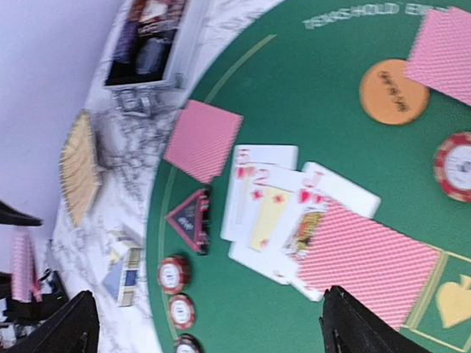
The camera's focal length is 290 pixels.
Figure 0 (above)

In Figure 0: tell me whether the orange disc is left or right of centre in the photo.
right
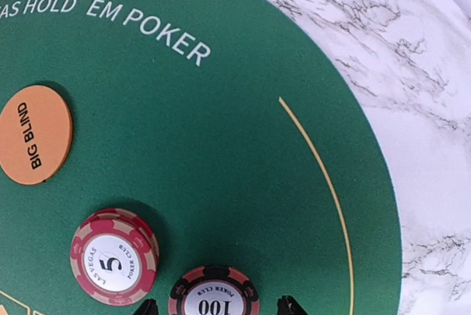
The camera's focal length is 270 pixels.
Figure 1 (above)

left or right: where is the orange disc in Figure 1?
left
